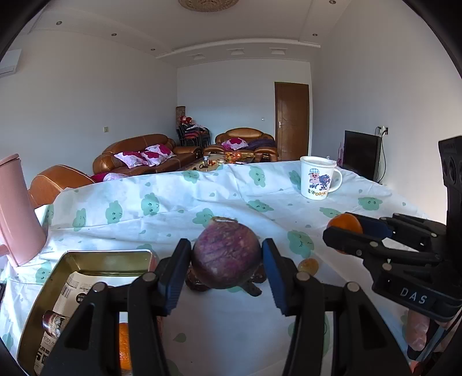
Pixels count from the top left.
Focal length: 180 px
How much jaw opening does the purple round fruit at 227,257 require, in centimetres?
4.2 centimetres
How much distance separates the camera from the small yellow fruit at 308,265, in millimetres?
191 millimetres
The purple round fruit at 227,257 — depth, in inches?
3.9 inches
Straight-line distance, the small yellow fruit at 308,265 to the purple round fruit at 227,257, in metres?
0.146 metres
